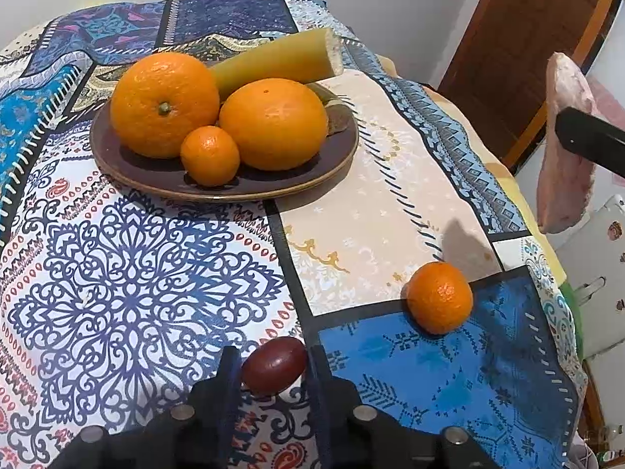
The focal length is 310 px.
Operator: Quick one: is the small dark red fruit at pixel (273, 365) under 3.8 cm wide? True or false?
Robot: true
Operator: Before I go further, how long is the small dark red fruit at pixel (273, 365) (cm)? Just the number.
Robot: 3
Operator: Depth to the small mandarin at pixel (209, 154), please. Use cm. Just the number.
Robot: 14
Operator: Do you think the loose mandarin at pixel (439, 296) or the brown plate at pixel (324, 171) is closer to the camera?
Robot: loose mandarin
Operator: Where along the depth axis is the blue patchwork cloth at pixel (136, 295), counting from the camera (cm)? Just the number.
Robot: 13
